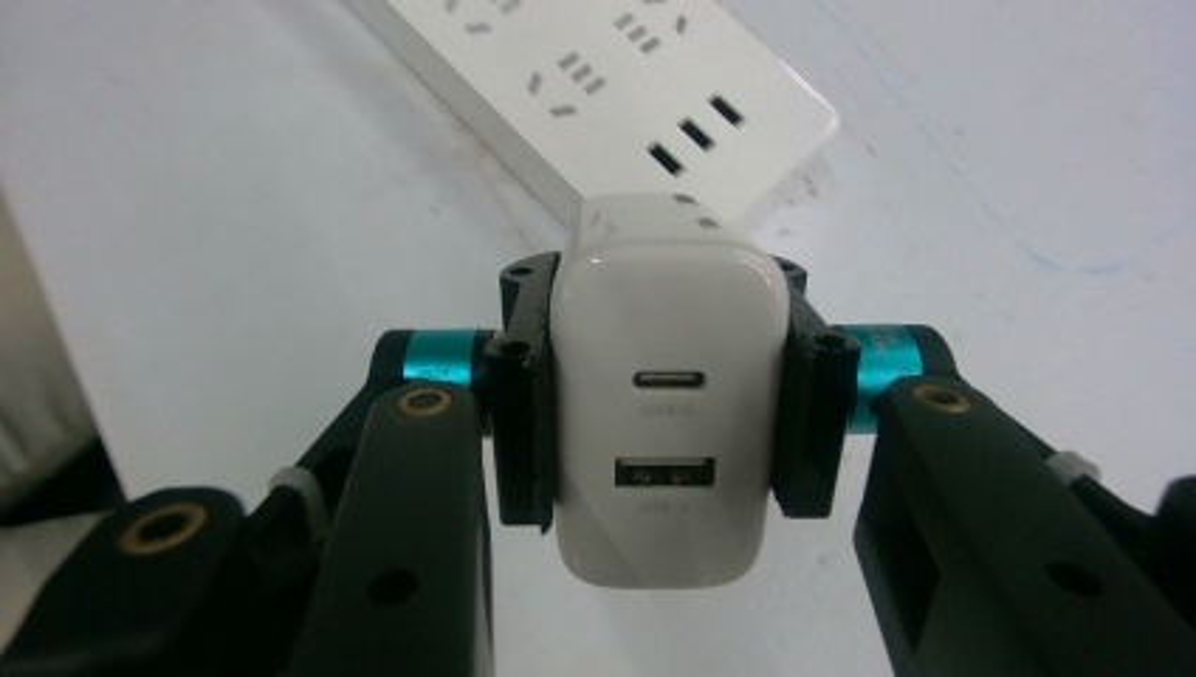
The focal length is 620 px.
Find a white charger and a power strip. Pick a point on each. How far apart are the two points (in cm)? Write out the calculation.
White charger: pixel (669, 291), depth ≈ 8.5 cm
Power strip: pixel (624, 94), depth ≈ 19.8 cm
Gap in the image plane ≈ 7.2 cm
Depth gap = 19.8 − 8.5 = 11.3 cm
Distance = √(gap in the image plane² + depth gap²) = √(7.2² + 11.3²) = 13.4 cm
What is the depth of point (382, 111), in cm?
22.3
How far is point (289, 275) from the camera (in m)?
0.20
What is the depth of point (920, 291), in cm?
21.8
